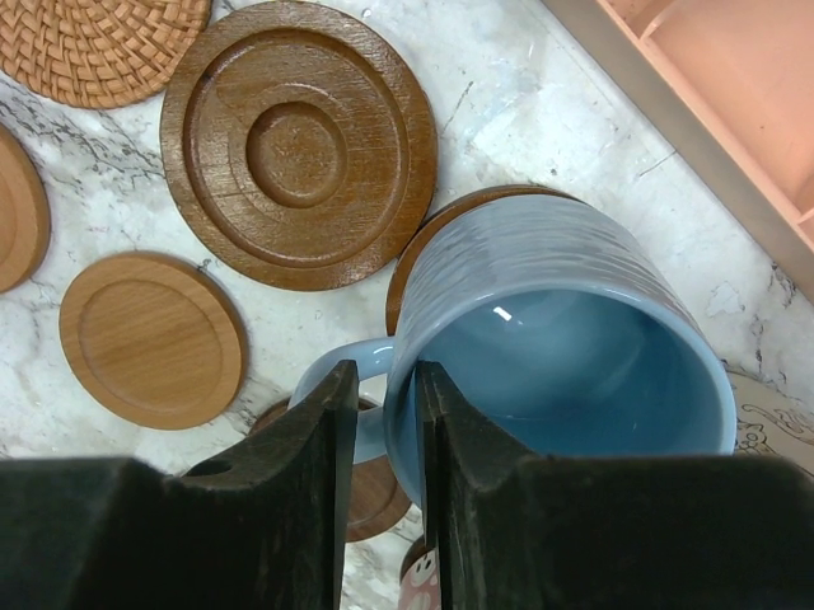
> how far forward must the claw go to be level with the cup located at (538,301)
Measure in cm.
5.2 centimetres
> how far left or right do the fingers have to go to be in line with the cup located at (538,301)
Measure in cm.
6.1 centimetres right
